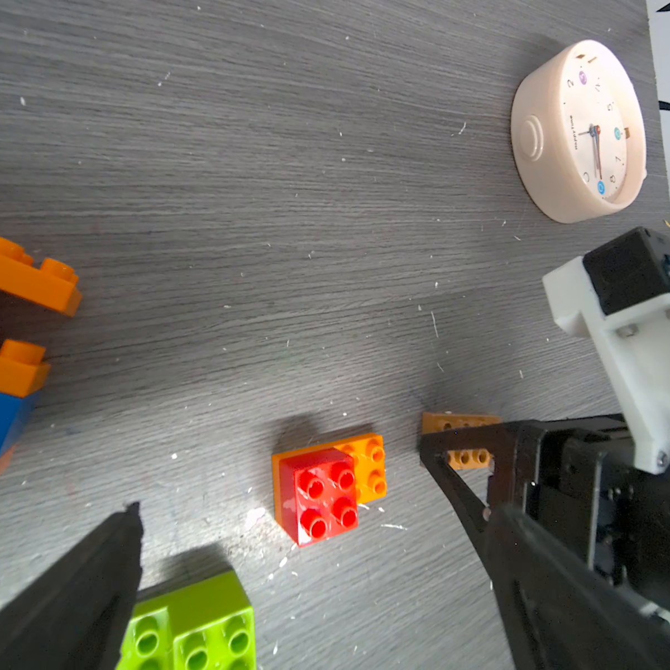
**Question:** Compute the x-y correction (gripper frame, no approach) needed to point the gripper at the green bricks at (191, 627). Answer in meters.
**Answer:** Go 0.044 meters left and 0.074 meters down.

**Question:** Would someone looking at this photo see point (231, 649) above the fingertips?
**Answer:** No.

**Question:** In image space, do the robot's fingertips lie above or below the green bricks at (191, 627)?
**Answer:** In the image, the robot's fingertips are above the green bricks at (191, 627).

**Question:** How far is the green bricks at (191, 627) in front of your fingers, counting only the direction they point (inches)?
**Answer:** 0.7 inches ahead.

